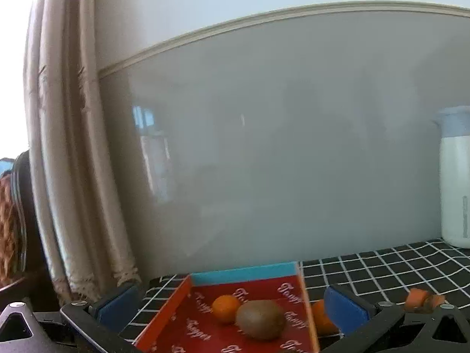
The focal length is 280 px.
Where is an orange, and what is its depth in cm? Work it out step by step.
Pixel: (226, 309)
Endpoints: (219, 322), (229, 294)
Apparent span = sqrt((229 - 219)^2 + (322 - 294)^2) = 30 px
Actual span ≈ 4.1 cm
Distance from the camera = focal length * actual span / apparent span = 280 * 4.1 / 30 = 38.3 cm
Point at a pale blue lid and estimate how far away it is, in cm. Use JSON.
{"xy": [460, 123], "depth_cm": 37.2}
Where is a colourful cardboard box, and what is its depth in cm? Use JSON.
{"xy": [244, 273], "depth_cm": 42.2}
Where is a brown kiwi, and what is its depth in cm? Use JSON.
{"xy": [259, 320], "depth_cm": 30.4}
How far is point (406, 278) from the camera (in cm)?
38.5
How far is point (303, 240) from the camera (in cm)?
59.0
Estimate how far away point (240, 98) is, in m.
0.575
